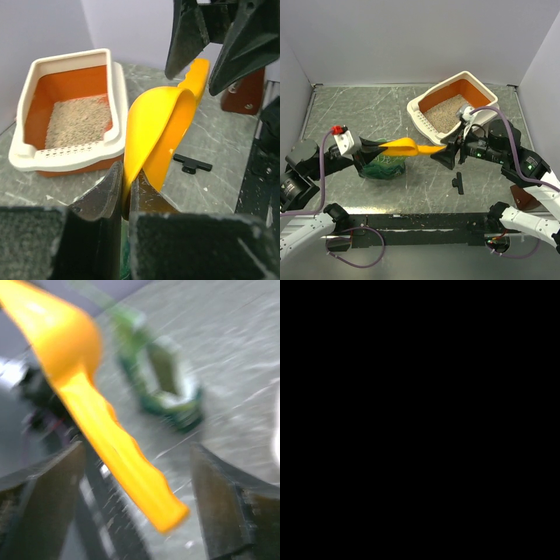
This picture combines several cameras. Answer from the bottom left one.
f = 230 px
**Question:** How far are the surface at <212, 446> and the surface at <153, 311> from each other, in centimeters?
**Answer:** Roughly 43.9cm in a straight line.

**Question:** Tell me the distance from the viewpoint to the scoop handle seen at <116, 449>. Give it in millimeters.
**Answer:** Roughly 133mm from the viewpoint.

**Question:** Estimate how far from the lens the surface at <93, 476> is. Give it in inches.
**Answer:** 20.3in, roughly.

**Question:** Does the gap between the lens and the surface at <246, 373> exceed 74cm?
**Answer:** no

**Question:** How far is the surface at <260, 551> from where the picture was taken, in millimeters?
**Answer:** Roughly 64mm from the viewpoint.

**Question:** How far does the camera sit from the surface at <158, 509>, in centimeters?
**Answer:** 12.2cm from the camera.

